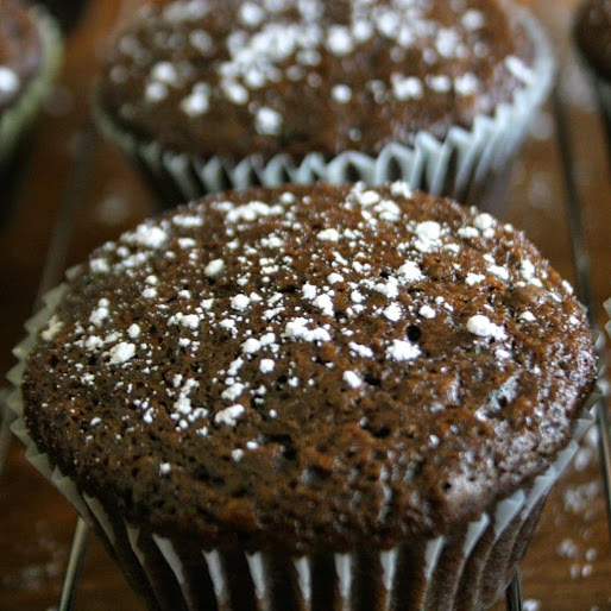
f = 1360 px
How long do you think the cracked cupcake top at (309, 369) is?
67 mm.
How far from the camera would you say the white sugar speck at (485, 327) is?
159 mm.
